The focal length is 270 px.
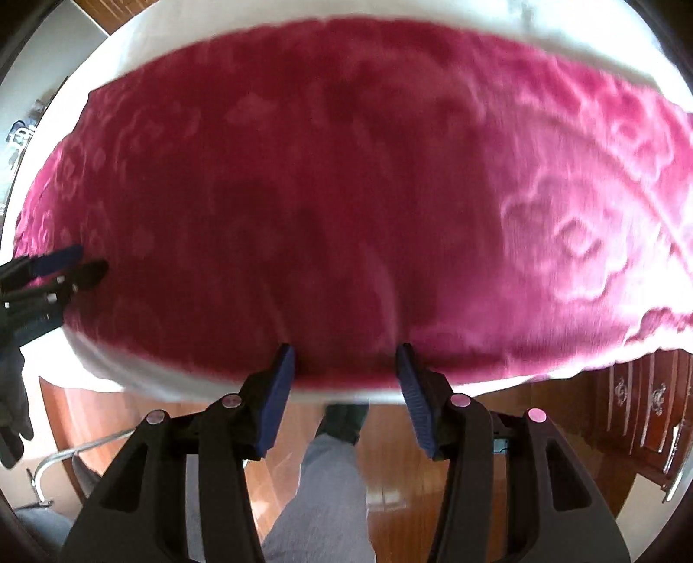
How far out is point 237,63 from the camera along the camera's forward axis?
0.116m

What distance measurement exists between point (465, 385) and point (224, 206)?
14.9 cm

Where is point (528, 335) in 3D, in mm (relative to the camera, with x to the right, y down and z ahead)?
(98, 27, 115)

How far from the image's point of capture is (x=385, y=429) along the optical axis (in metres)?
0.770

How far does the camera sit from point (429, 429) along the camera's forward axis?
0.228ft

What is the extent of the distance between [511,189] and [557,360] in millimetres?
99

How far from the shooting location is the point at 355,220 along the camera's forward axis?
11.7cm

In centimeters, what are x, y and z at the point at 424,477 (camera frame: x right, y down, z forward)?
(29.2, 68.3, 74.1)

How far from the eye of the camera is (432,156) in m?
0.114

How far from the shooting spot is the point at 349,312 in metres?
0.119

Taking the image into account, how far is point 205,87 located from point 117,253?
4.60 inches

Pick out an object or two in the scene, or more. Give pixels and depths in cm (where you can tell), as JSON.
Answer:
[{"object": "wooden cabinet", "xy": [645, 411]}, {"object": "pants", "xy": [328, 208], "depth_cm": 11.8}]

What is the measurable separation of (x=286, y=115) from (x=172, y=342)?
0.442ft

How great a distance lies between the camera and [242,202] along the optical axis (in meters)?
0.120

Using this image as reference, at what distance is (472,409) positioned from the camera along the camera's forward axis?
69 mm
